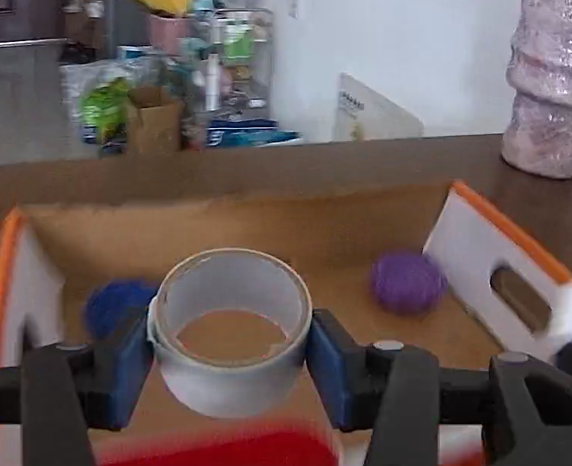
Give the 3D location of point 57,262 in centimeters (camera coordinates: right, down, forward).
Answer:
(-15.2, 2.2, 35.9)

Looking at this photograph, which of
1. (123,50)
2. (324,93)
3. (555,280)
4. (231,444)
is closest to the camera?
(231,444)

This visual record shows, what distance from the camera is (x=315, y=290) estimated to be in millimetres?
412

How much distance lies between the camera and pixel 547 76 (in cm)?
58.7

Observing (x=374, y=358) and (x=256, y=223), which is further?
(x=256, y=223)

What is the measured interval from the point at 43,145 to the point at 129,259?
7.981 feet

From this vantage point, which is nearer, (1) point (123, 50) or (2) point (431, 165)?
(2) point (431, 165)

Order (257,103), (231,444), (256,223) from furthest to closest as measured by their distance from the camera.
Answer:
(257,103), (256,223), (231,444)

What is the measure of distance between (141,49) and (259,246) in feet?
8.556

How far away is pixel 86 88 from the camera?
2.500 m

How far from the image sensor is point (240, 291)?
0.538ft

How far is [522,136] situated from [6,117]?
2.845 metres

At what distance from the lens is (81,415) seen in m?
0.077

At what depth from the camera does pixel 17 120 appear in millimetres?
2778

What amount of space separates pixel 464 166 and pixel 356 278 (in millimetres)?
296

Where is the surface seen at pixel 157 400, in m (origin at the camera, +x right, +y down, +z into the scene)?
(-0.071, 0.096, 0.308)

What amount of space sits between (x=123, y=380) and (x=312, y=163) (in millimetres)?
521

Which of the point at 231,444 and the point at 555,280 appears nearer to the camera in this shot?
the point at 231,444

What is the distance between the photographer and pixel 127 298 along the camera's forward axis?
0.350m

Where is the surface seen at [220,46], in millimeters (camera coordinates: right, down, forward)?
(-226, -653, 1922)

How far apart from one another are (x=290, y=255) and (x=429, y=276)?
0.335 ft

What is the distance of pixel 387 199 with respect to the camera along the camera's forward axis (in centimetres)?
42.2

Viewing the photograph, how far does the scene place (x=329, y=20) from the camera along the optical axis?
162.6 cm
